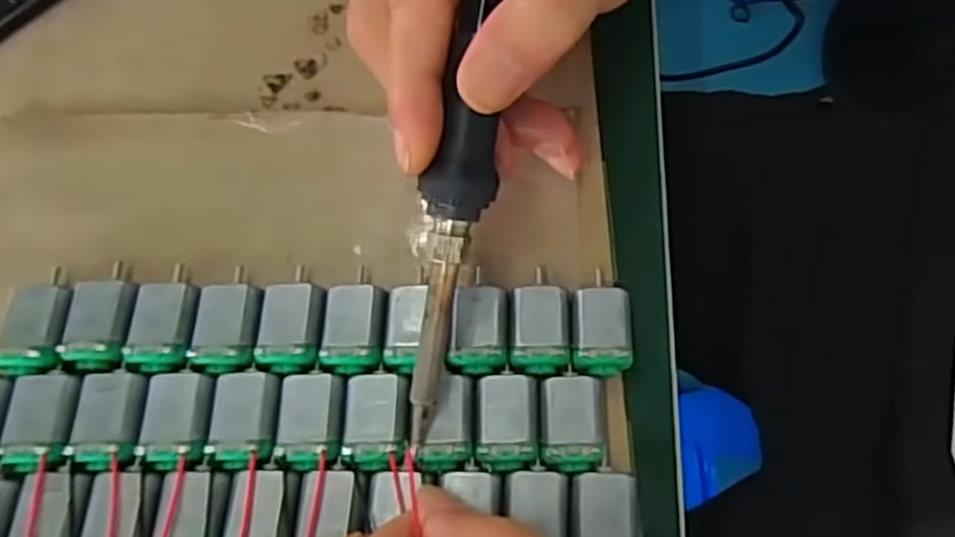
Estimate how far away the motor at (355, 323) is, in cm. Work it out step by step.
Edges: (351, 284), (351, 374)
True size: about 2.9 cm
Apparent size = 374 - 284 = 90 px
Focal length: about 760 px
Depth = focal length * true size / apparent size = 760 * 2.9 / 90 = 24.5 cm
